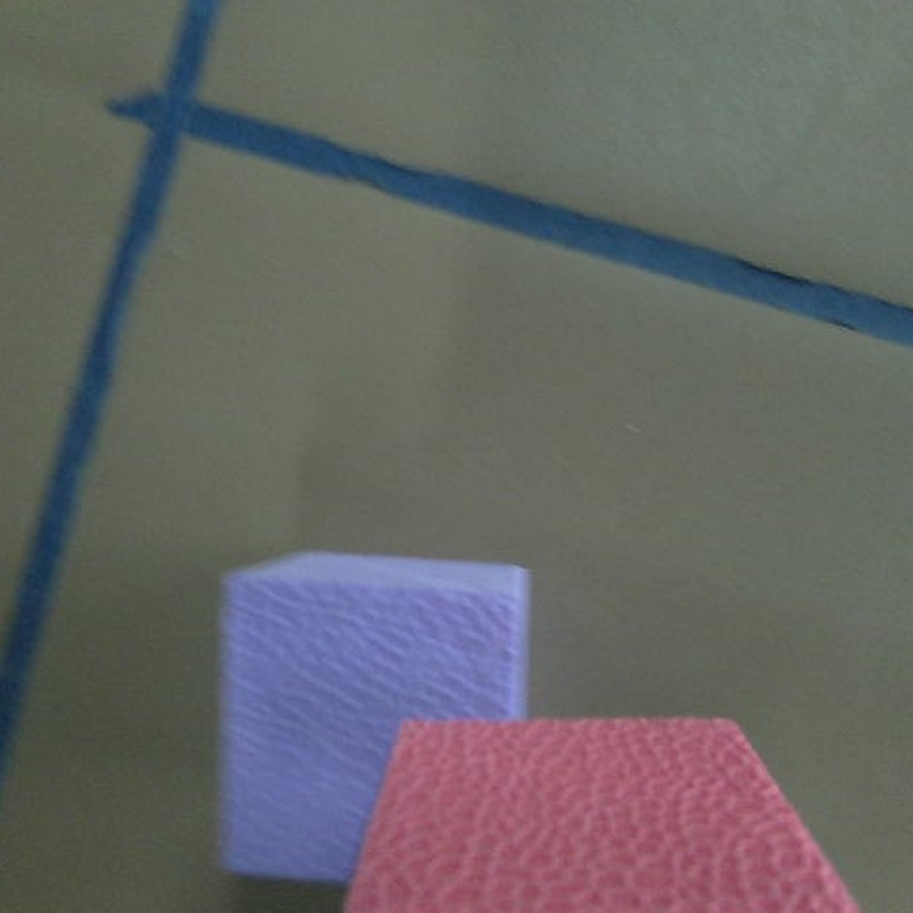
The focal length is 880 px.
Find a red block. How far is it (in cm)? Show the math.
Location: (541, 816)
Edges: (375, 815), (796, 815)
Size in pixels = 796 − 375 = 421 px
Physical size ≈ 4.8 cm
Distance = focal length × physical size / size in pixels = 880 × 4.8 / 421 = 10.0 cm
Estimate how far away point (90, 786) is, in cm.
24.5
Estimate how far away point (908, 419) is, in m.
0.232
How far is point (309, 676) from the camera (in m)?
0.179
